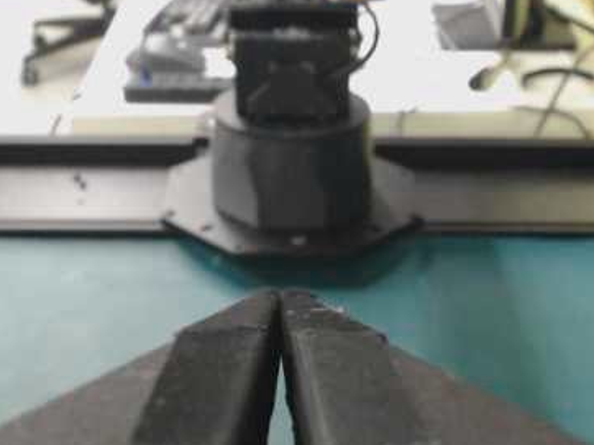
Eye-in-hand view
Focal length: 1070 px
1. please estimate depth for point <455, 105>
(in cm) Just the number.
102.5
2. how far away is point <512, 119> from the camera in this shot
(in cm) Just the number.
101.7
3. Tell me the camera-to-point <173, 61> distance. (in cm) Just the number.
106.1
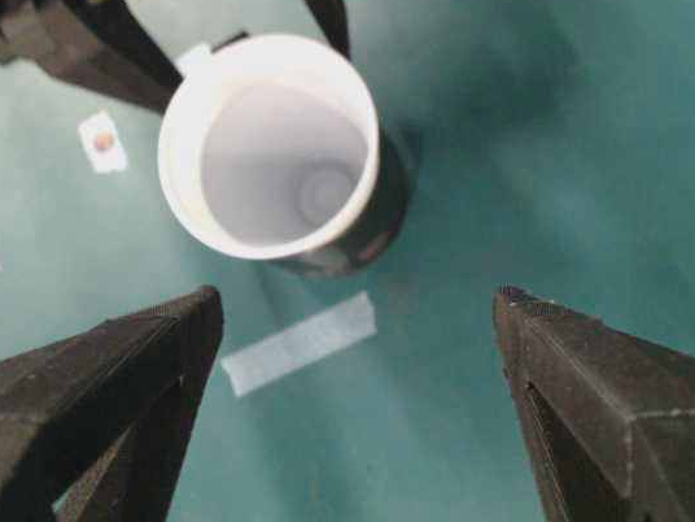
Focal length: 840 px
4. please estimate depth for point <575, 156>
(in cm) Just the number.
34.9
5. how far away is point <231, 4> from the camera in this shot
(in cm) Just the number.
40.1
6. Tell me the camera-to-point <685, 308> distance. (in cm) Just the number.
32.7
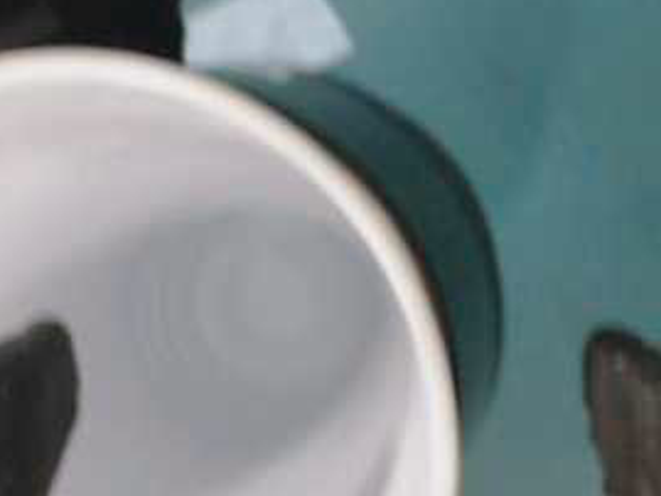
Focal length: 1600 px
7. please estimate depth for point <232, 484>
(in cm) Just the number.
23.5
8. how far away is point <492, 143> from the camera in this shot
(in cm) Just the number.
28.2
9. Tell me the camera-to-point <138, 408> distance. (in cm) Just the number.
24.2
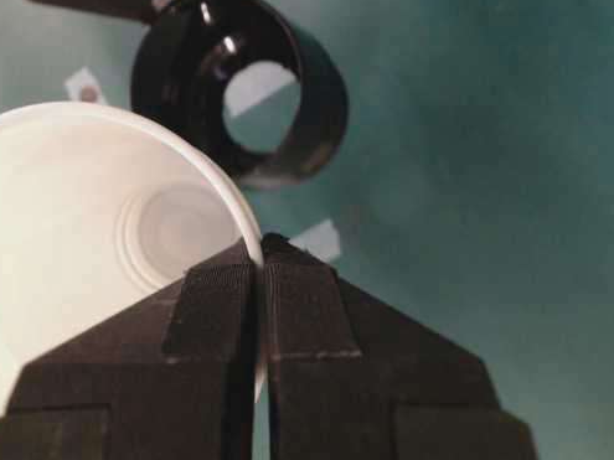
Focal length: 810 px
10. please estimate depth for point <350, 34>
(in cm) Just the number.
39.4
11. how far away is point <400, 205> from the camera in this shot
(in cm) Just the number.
39.1
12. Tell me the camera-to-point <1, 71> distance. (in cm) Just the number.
44.7
